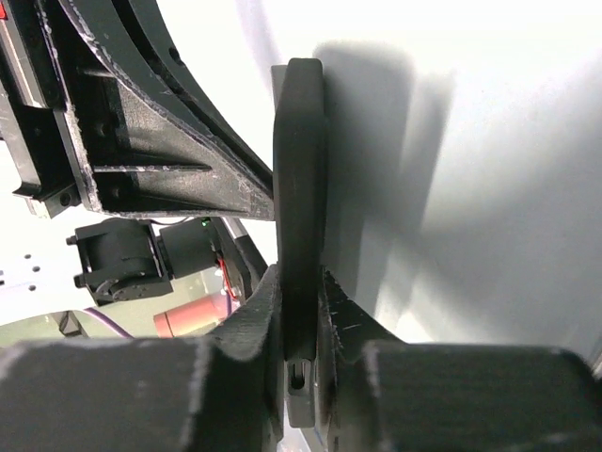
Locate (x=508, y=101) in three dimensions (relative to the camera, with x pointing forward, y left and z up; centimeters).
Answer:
(7.7, -4.3, 2.7)

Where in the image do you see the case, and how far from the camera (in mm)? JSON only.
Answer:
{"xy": [299, 160], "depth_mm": 88}

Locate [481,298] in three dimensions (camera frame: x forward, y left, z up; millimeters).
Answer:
(101, -48, -19)

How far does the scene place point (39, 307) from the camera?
361mm

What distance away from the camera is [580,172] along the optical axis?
0.223ft

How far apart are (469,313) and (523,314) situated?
18 millimetres

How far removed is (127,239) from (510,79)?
38.7 cm

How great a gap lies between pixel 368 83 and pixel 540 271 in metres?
0.07

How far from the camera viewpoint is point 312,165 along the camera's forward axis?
8.9 cm

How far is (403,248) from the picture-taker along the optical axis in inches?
4.97

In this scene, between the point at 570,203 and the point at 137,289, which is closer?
the point at 570,203

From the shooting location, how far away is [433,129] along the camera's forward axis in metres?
0.10

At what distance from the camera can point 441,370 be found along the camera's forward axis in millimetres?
33

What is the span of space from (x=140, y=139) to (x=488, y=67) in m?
0.14

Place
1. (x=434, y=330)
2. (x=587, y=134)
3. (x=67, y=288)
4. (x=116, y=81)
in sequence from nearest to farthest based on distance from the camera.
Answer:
(x=587, y=134), (x=434, y=330), (x=116, y=81), (x=67, y=288)

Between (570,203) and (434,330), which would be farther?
(434,330)

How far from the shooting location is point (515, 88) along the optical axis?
75mm

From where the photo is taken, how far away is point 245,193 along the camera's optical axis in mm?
164
